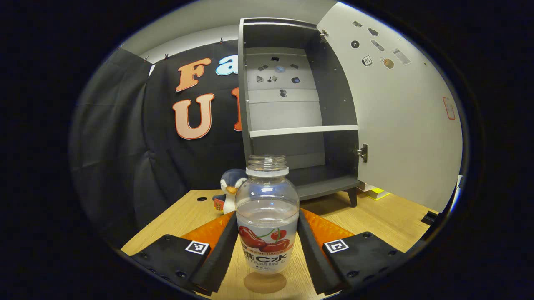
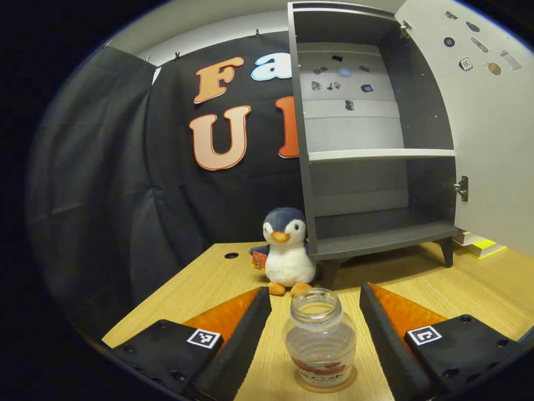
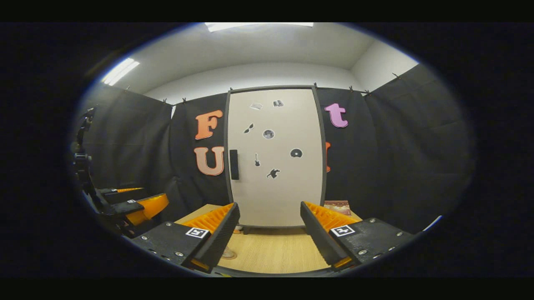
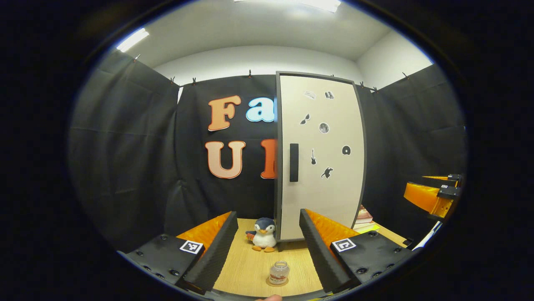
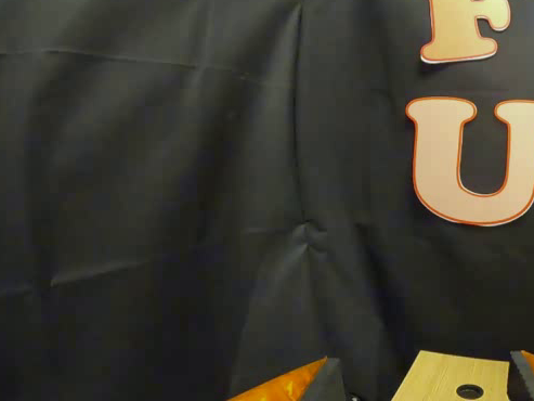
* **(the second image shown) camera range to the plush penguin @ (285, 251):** 41.5 centimetres.
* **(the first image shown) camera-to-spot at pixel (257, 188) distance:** 10.5 centimetres.
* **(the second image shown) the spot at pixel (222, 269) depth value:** 60.3 centimetres.
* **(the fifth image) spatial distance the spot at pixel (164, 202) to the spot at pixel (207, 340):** 33.3 centimetres.
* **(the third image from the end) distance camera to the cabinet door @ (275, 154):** 50.3 centimetres.
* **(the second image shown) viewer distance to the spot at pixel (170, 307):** 37.4 centimetres.
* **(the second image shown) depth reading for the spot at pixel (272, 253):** 43.8 centimetres.
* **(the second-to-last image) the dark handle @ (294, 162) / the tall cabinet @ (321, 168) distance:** 11.4 centimetres.
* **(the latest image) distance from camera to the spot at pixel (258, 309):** 78.7 centimetres.
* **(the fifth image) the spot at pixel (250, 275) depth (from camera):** 77.2 centimetres.
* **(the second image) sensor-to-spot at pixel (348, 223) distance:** 48.8 centimetres.
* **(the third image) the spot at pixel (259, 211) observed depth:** 52.4 centimetres.
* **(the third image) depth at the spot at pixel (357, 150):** 101.9 centimetres.
